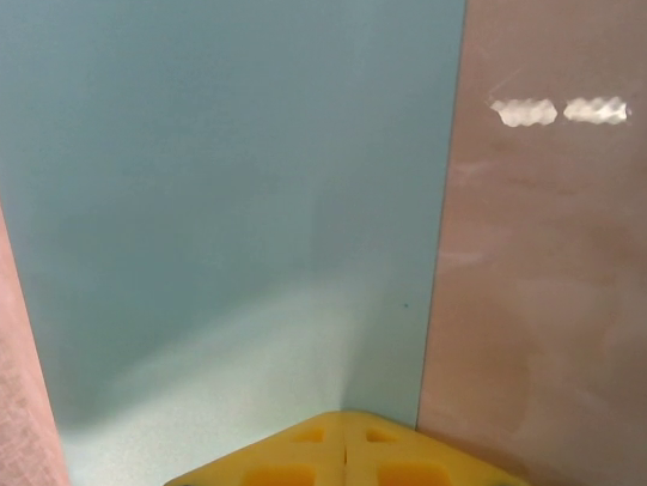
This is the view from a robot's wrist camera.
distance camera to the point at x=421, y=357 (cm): 8
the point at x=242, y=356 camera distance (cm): 11
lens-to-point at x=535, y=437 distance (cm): 7
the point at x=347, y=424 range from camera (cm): 8
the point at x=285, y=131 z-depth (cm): 8
